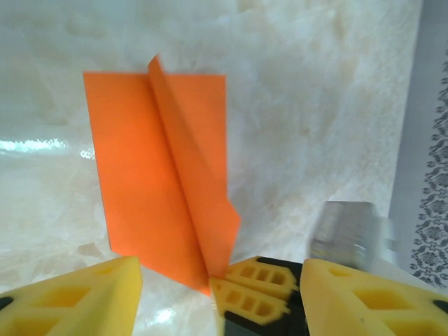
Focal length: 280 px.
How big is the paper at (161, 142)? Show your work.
Real span: about 15.1 cm
Edge pixels: (152, 61), (179, 282)
Span in pixels = sqrt((179 - 152)^2 + (282 - 61)^2) = 223 px
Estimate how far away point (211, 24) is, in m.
0.186
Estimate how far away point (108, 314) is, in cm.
6.9
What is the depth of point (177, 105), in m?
0.174
